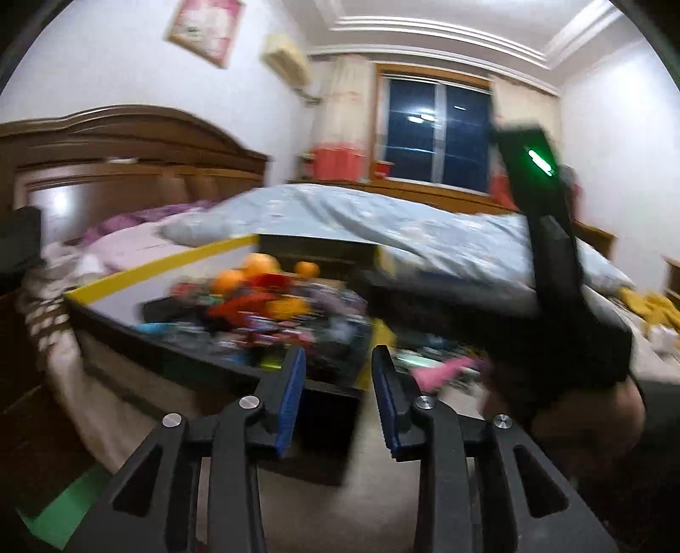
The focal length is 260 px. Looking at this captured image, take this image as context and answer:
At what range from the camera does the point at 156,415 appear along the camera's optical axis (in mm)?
166

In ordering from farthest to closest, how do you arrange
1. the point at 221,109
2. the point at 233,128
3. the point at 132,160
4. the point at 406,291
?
the point at 233,128 > the point at 221,109 > the point at 132,160 > the point at 406,291

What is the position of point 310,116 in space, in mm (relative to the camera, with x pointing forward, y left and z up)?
(2637, 357, 2024)

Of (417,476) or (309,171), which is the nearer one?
(417,476)

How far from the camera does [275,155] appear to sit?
7.068 ft

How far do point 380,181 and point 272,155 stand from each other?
1202 mm

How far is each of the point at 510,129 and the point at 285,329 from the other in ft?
0.691

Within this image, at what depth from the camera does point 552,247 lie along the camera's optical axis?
0.073m

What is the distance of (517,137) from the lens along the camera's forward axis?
0.081 m

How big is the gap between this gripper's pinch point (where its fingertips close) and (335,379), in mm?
58

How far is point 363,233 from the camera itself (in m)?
0.796

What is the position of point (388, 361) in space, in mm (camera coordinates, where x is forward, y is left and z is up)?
(105, -20, -32)

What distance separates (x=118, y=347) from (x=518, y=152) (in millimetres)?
268

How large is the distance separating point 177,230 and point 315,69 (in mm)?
2927

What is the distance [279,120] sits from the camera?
6.786 feet

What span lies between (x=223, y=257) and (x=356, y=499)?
18.93 inches

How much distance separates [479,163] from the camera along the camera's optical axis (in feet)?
8.236

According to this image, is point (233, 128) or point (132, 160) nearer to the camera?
point (132, 160)

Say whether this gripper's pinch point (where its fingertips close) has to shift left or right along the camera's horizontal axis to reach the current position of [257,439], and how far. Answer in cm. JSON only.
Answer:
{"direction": "left", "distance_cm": 2.3}

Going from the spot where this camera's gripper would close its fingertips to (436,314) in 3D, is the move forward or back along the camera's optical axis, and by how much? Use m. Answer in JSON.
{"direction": "back", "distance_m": 0.035}

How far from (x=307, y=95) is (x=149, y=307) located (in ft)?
10.122

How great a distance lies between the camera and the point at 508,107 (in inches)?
78.89

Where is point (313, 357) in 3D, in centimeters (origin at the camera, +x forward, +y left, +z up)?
(19.5, 2.1, -5.5)

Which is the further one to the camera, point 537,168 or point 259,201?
point 259,201

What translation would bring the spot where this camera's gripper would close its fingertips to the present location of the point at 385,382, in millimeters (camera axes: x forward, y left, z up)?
(-39, -17, -1)

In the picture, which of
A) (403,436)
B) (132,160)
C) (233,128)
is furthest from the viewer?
(233,128)

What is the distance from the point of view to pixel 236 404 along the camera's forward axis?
7.5 cm
